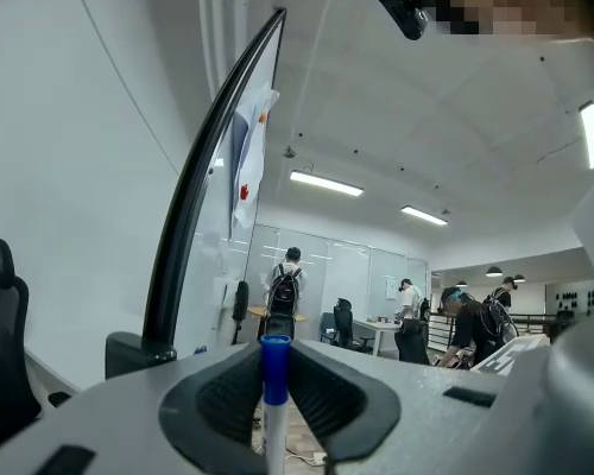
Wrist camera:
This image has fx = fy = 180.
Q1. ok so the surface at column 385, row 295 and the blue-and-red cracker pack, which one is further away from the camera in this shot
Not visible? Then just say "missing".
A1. missing

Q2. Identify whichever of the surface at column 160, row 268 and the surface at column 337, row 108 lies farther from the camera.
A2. Between the surface at column 337, row 108 and the surface at column 160, row 268, the one that lies farther from the camera is the surface at column 337, row 108.

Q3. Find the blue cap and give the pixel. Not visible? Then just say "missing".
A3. column 275, row 371

